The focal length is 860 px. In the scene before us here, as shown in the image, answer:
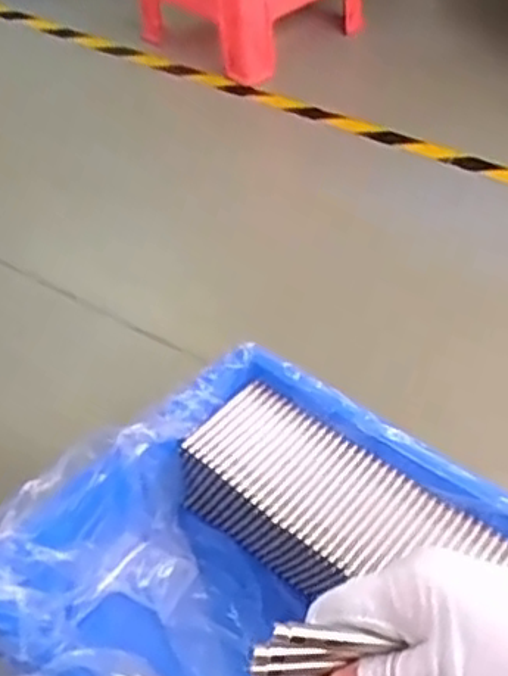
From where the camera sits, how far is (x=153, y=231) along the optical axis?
166.4cm

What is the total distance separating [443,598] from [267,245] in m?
1.342

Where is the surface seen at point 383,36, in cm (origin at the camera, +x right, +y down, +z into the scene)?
(26.7, -61.5, 177.5)

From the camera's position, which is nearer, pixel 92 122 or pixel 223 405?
pixel 223 405

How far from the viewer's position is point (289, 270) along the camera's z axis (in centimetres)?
160.3

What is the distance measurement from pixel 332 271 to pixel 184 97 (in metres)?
0.429

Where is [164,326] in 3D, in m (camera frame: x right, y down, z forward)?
(-0.172, -0.021, 1.699)

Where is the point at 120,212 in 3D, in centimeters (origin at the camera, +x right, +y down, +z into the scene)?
(-25.3, -23.7, 168.7)

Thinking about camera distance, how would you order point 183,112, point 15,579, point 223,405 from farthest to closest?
point 183,112 > point 223,405 > point 15,579

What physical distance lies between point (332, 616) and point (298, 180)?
51.43 inches

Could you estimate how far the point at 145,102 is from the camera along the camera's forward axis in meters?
1.677

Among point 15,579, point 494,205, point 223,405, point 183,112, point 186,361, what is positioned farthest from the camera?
point 183,112

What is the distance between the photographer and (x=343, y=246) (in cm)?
154.9

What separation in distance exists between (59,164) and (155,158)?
0.195m

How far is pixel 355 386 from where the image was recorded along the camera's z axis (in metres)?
1.652

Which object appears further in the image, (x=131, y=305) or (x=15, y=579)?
(x=131, y=305)

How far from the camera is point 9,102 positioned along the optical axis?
5.697 feet

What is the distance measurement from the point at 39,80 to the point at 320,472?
1.303 m

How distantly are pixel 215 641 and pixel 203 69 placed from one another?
129.7 centimetres

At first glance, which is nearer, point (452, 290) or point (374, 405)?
point (452, 290)

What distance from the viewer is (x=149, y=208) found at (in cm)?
166.5

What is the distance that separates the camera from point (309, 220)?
1.561 meters

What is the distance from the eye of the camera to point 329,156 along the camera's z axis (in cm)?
152.6
